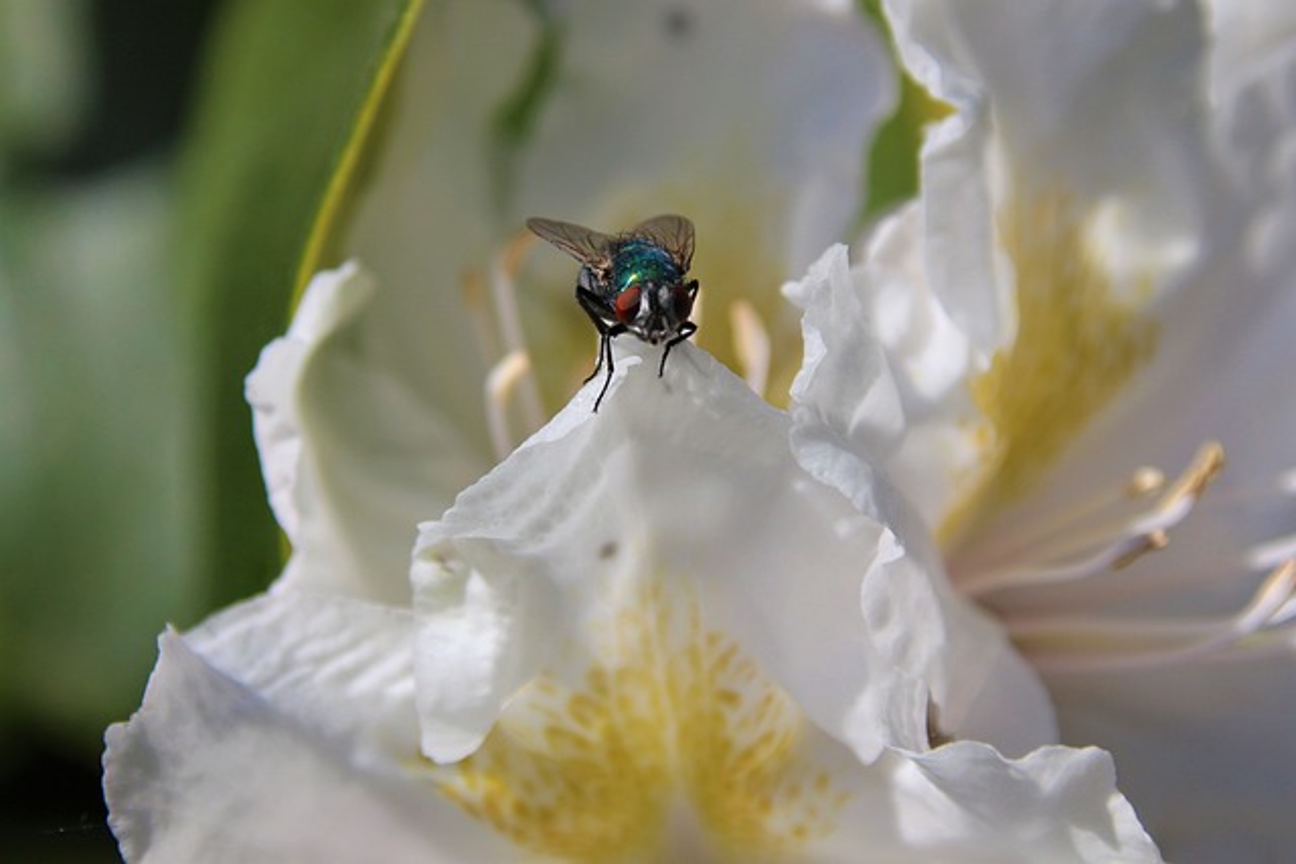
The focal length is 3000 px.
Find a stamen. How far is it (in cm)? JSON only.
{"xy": [1096, 533], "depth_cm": 17.7}
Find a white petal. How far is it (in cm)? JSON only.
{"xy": [681, 527], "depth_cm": 14.0}
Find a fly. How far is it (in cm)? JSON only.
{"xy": [630, 282], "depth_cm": 14.4}
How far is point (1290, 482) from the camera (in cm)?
17.7
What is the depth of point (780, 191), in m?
0.183
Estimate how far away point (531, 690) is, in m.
0.144
